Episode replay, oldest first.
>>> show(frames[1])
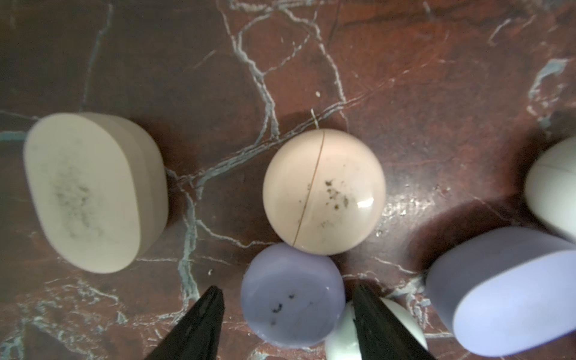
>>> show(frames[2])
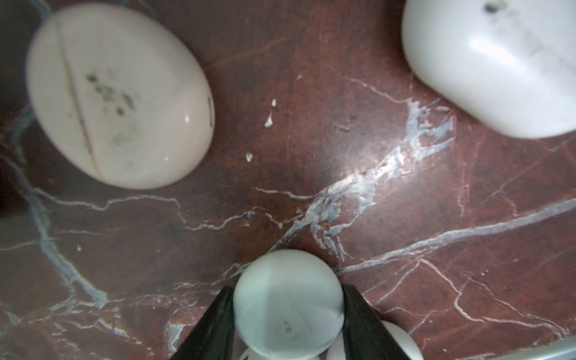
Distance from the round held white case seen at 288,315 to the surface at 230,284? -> 36 mm
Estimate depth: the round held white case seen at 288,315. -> 81 mm
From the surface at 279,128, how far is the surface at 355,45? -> 37 mm
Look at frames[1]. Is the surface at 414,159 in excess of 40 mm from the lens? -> Yes
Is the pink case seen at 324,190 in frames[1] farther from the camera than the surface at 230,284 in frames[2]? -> No
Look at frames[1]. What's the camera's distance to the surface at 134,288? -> 114 mm
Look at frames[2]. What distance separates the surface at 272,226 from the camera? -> 91 mm
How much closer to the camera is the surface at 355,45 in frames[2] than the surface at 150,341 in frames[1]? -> 54 mm
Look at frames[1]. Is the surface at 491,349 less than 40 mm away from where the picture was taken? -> No
